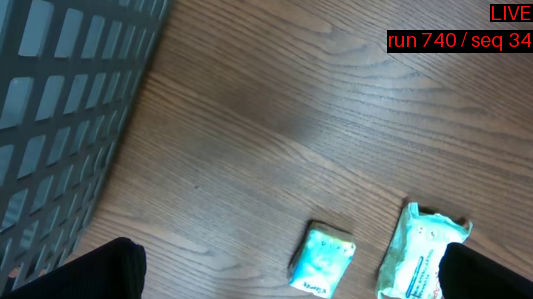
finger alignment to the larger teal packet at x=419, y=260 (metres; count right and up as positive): [0.141, -0.189]
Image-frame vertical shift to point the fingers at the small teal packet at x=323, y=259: down
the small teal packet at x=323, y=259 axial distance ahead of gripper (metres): 0.179
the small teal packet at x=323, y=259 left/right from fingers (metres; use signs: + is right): 0.037
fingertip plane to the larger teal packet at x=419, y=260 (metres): 0.179
